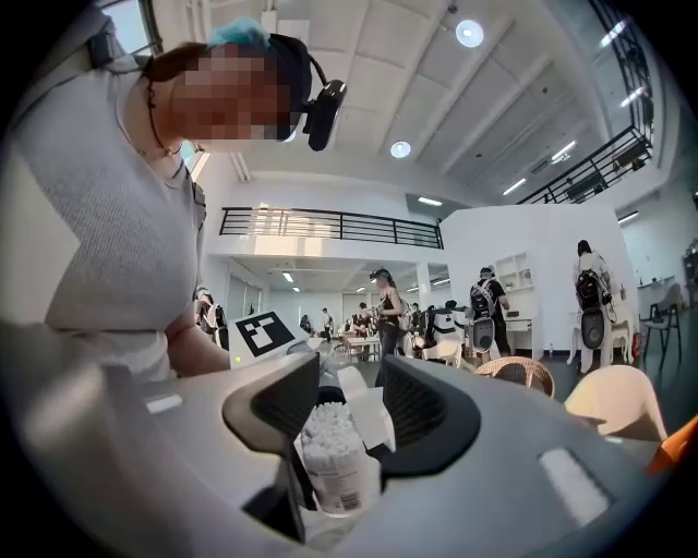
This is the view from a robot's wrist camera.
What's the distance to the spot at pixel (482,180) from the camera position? 5.17 meters.
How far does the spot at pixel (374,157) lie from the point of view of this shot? 4.86 meters.
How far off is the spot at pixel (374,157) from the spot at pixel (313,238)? 3.69 meters.
